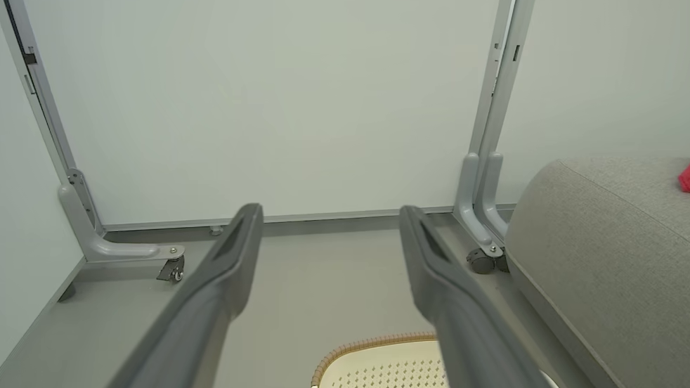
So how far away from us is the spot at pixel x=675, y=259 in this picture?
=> 17.1 inches
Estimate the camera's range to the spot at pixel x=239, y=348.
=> 25.0 inches
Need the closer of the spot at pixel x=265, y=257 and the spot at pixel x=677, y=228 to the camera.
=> the spot at pixel x=677, y=228
